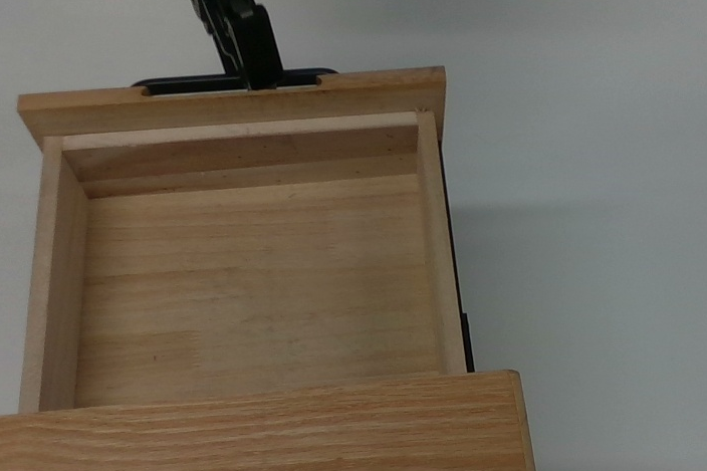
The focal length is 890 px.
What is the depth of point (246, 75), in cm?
65.5
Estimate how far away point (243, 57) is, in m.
0.634
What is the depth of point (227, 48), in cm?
65.7
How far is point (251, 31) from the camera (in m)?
0.623
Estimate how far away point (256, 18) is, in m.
0.618
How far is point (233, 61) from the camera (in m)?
0.749
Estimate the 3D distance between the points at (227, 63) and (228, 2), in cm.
12.0
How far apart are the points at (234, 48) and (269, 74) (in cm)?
3.5
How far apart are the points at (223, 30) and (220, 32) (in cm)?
0.3
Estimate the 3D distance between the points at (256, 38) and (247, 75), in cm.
3.1
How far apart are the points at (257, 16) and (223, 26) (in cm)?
4.8
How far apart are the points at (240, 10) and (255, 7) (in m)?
0.011
